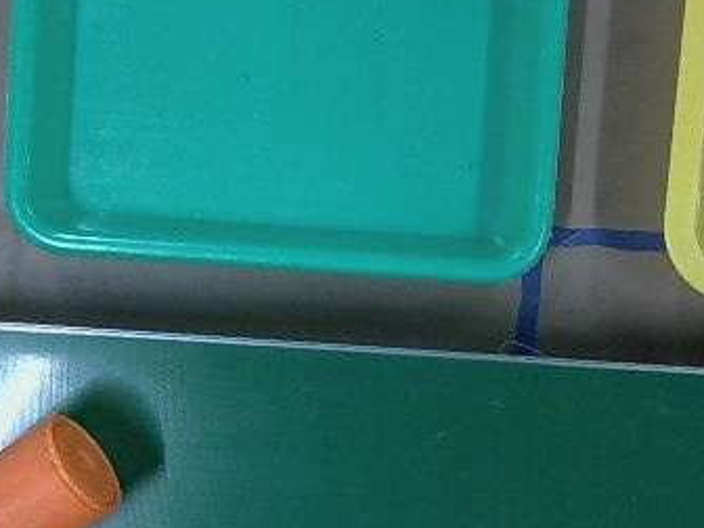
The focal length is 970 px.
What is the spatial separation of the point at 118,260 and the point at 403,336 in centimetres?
14.3

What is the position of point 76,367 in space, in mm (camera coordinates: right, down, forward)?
(-115, 44, 414)

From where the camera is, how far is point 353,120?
1.554ft

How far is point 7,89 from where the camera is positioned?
481mm

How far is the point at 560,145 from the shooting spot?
1.549 feet

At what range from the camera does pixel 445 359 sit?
40.7 centimetres

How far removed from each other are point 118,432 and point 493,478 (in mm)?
160

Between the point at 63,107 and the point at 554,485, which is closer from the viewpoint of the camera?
the point at 554,485

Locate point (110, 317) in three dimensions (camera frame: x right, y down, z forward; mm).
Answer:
(-118, 26, 482)

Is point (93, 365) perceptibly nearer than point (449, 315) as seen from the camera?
Yes

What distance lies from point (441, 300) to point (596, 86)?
128 millimetres

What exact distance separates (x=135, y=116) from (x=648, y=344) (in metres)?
0.273

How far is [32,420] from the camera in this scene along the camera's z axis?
416 millimetres

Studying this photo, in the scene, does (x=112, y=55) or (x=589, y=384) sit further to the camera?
(x=112, y=55)

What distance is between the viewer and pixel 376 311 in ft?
1.567

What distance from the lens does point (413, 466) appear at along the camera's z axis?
0.409 metres

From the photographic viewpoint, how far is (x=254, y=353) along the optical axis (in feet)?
1.345

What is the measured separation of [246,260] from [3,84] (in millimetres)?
148

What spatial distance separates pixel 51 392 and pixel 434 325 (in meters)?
0.179

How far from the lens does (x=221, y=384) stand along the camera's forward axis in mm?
411

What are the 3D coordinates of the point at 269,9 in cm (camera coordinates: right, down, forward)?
(-3.9, -12.1, 47.4)
